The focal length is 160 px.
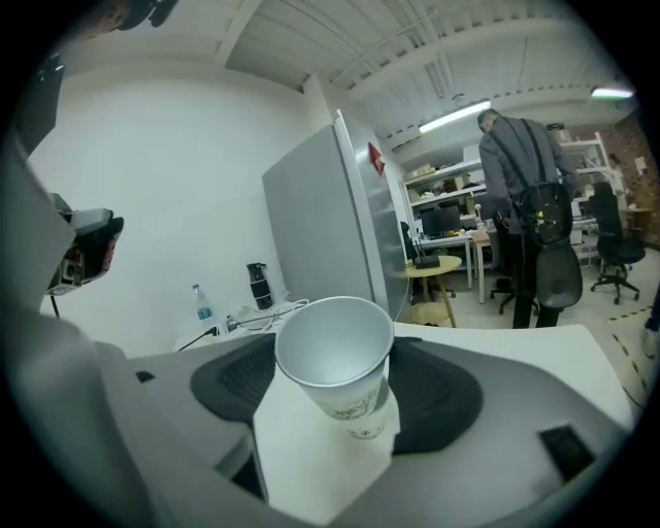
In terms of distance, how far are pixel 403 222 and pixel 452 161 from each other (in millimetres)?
2840

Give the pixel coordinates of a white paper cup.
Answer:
(335, 359)

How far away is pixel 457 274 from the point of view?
2.368 meters

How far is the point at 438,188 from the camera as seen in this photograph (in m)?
2.654

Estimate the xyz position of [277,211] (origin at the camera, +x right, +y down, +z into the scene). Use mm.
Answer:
(-274, -260, 762)

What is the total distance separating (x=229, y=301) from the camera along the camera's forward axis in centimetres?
71.8

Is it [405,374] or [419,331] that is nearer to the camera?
[405,374]

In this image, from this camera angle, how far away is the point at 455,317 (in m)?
1.359

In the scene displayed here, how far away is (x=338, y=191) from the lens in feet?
1.806

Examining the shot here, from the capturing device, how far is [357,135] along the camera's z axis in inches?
21.15

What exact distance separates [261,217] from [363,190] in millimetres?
660

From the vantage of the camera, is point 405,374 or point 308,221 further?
point 308,221

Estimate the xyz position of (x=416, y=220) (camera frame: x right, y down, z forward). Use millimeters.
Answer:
(1619, -801, 2703)

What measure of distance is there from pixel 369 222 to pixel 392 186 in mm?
2473

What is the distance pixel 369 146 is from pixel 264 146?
75.8 centimetres

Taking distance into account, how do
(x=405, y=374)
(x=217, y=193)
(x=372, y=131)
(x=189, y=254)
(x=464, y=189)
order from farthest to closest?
(x=464, y=189)
(x=372, y=131)
(x=217, y=193)
(x=189, y=254)
(x=405, y=374)

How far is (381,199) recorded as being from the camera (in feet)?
2.067

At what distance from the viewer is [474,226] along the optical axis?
2051 mm
